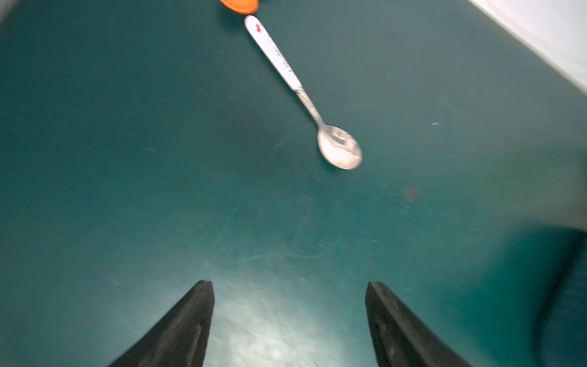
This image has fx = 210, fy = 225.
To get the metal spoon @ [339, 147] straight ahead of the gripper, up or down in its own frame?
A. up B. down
A
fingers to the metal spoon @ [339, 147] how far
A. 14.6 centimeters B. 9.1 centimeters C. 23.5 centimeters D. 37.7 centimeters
A
